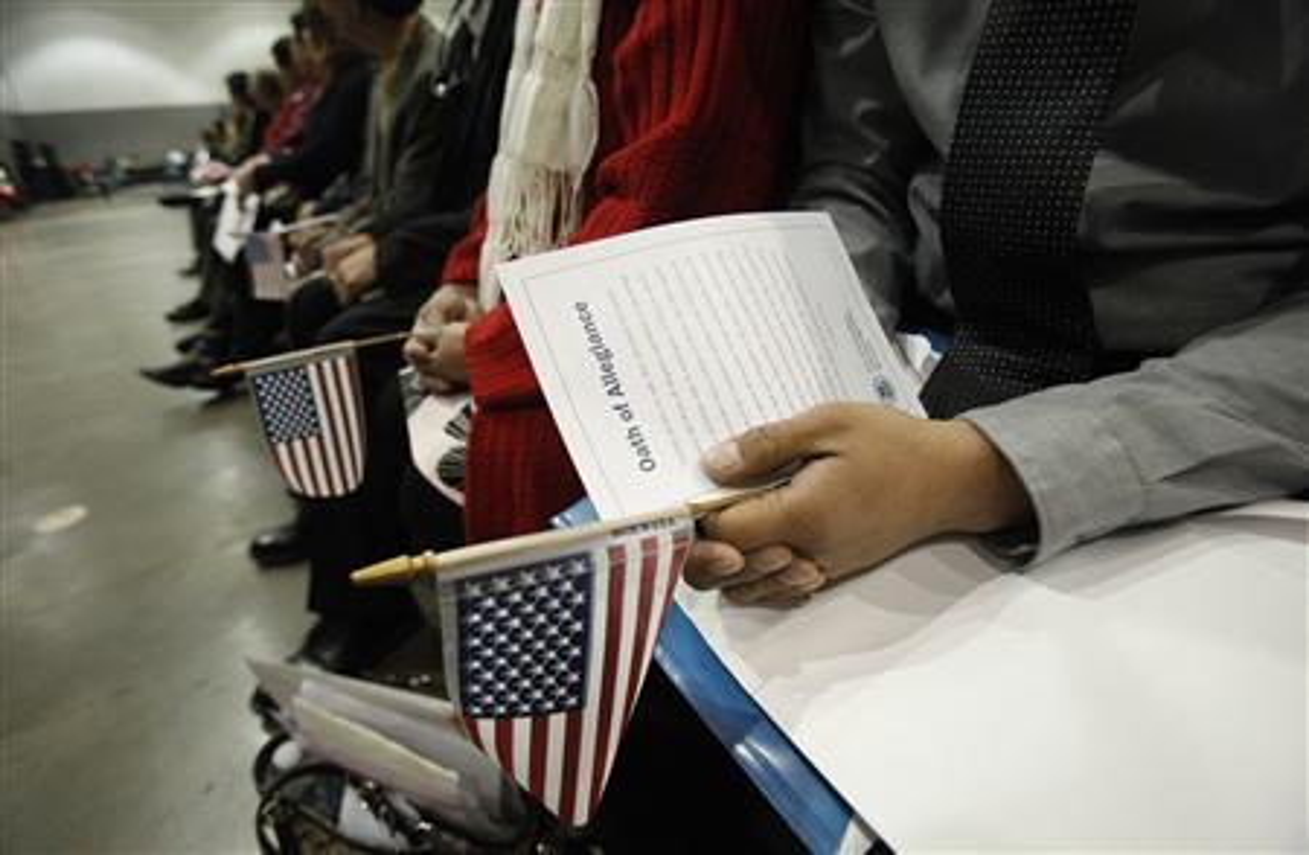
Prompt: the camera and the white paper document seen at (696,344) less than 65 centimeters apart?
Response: Yes.

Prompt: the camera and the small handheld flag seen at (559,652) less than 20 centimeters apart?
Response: No.

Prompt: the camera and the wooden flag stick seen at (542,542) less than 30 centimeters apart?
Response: No.

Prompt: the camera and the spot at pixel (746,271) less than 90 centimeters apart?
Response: Yes.

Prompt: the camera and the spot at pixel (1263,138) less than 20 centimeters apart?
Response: No.

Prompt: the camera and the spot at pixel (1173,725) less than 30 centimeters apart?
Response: No.

